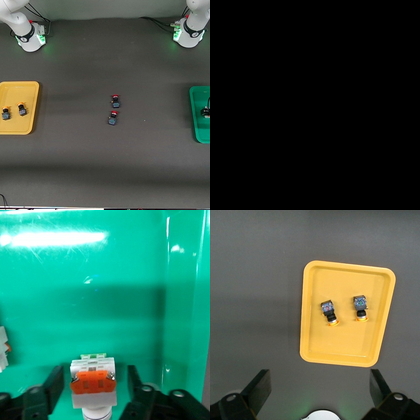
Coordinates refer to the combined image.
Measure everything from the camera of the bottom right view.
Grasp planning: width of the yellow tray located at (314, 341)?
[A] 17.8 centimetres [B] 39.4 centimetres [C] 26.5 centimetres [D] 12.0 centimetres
[C]

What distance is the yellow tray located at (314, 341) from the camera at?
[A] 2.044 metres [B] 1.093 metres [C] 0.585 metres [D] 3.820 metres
[C]

